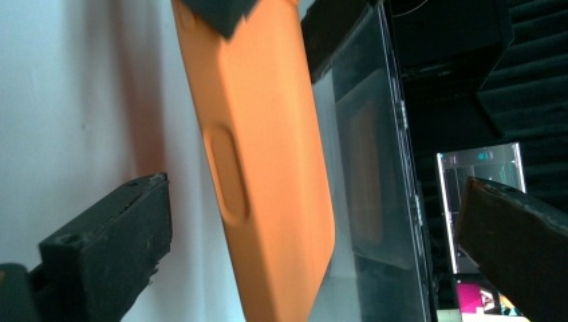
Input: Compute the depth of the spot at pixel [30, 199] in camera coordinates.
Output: That's 3.4 in.
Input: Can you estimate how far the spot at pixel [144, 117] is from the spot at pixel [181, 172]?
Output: Just about 1.2 in.
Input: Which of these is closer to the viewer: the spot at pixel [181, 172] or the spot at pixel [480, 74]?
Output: The spot at pixel [181, 172] is closer to the camera.
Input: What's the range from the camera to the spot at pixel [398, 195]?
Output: Its depth is about 12.5 in.
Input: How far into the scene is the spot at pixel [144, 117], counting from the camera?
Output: Maybe 5.1 in.
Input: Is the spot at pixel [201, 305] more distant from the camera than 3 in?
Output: yes
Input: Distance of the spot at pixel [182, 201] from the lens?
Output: Roughly 5.6 in.
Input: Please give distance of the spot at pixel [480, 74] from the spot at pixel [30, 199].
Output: Roughly 75.2 in.
